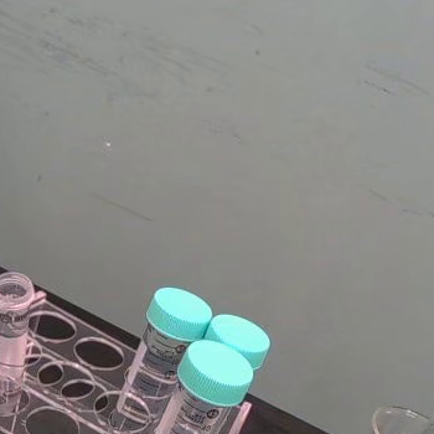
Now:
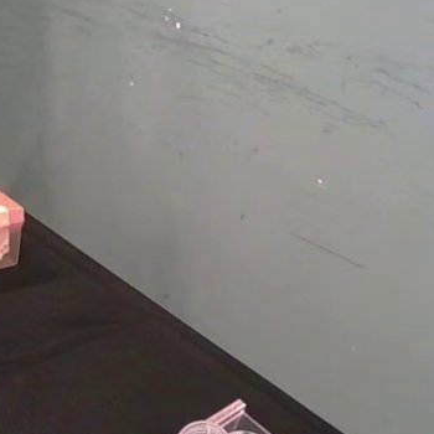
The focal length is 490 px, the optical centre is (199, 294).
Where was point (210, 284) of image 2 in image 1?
[11, 244]
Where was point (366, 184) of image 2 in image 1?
[146, 146]
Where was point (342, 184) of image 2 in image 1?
[127, 146]
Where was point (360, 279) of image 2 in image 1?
[147, 230]
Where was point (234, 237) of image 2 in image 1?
[33, 197]
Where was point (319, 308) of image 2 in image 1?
[115, 258]
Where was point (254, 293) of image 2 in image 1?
[56, 249]
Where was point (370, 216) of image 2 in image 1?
[151, 174]
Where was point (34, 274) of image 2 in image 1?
out of view
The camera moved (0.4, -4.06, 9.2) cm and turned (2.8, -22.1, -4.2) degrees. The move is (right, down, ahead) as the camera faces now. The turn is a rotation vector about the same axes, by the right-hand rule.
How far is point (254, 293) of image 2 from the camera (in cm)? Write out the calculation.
Match in image 1: (56, 249)
Lens distortion: small
Corrected for the turn = (56, 249) rotated by (-2.8, 22.1, 4.2) degrees = (252, 271)
Shift in y = 271 - 293 = -22 px
Pixels from centre = 271 - 294 = -23 px
Depth = (focal length * move down - pixels from centre * move ahead) / shift = (490 * (-4.06) - (-23) * 9.2) / (-22) = (-1989.4 - (-211.6)) / (-22) = -1777.8 / (-22) = 80.8 cm
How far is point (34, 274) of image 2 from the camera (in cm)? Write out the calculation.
Match in image 1: out of view, so can't triangulate
Depth by eye ~ 42.3 cm
